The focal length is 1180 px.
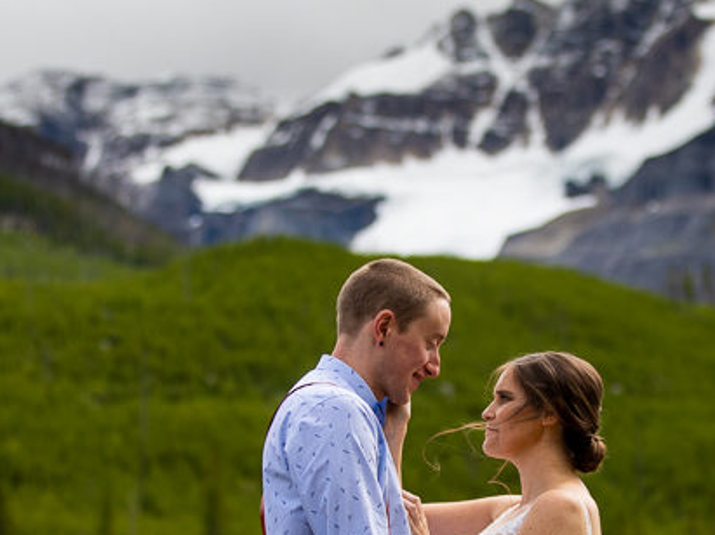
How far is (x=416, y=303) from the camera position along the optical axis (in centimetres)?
364

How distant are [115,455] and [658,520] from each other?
26000 mm

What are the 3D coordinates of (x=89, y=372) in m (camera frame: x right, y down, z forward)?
(-15.10, 5.98, 67.12)

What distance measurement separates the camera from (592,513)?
380 cm

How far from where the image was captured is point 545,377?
3.86m

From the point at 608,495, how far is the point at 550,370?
55.3 meters

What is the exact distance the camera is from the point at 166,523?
1886 inches

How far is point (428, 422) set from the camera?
63.1m

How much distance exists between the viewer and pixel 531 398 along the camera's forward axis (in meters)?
3.88

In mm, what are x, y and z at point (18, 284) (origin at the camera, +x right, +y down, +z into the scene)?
(-22667, 1174, 80125)

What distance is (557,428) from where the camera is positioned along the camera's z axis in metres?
3.92

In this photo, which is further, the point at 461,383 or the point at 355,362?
the point at 461,383

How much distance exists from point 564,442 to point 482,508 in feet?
1.75

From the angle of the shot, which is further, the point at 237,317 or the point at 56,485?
the point at 237,317

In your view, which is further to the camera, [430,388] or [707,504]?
[430,388]

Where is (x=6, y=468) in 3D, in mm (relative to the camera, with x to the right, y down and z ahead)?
(-15562, 8936, 52569)

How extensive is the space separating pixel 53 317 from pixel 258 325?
42.4ft

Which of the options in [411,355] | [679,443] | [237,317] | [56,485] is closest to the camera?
[411,355]

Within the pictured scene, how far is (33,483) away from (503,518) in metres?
50.8

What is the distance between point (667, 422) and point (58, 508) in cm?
3719

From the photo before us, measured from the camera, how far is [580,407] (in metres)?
3.84

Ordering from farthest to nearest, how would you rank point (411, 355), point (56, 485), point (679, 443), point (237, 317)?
point (237, 317)
point (679, 443)
point (56, 485)
point (411, 355)

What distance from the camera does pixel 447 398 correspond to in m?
69.4
